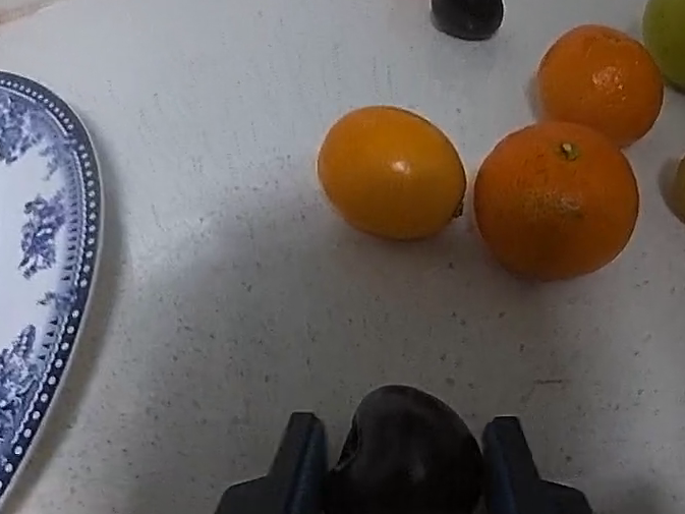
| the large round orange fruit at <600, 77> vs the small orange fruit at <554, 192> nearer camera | small orange fruit |
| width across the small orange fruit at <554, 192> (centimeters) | 4.0 |
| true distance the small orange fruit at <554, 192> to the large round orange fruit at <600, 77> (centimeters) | 5.6 |
